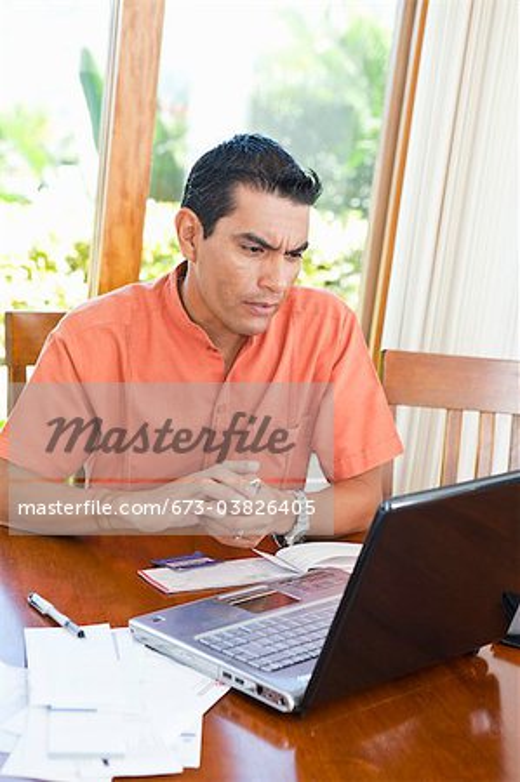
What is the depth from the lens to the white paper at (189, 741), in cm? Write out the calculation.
Opposite edges: (191, 716), (190, 769)
True size parallel to the image plane ≈ 4.9 cm
Apparent size = √((191 − 190)² + (769 − 716)²) = 53 px
Focal length ≈ 1120 px
Distance = focal length × true size / apparent size = 1120 × 4.9 / 53 = 103.5 cm
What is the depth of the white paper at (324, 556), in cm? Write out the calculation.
Opposite edges: (276, 554), (358, 556)
True size parallel to the image plane ≈ 11.5 cm
Apparent size = √((358 − 276)² + (556 − 554)²) = 82 px
Distance = focal length × true size / apparent size = 1120 × 11.5 / 82 = 157.1 cm
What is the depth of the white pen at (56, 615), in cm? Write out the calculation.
Opposite edges: (28, 595), (82, 638)
True size parallel to the image plane ≈ 8.1 cm
Apparent size = √((82 − 28)² + (638 − 595)²) = 69 px
Distance = focal length × true size / apparent size = 1120 × 8.1 / 69 = 131.5 cm
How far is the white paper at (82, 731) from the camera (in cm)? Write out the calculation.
Opposite edges: (48, 732), (124, 735)
True size parallel to the image plane ≈ 6.9 cm
Apparent size = √((124 − 48)² + (735 − 732)²) = 76 px
Distance = focal length × true size / apparent size = 1120 × 6.9 / 76 = 101.7 cm
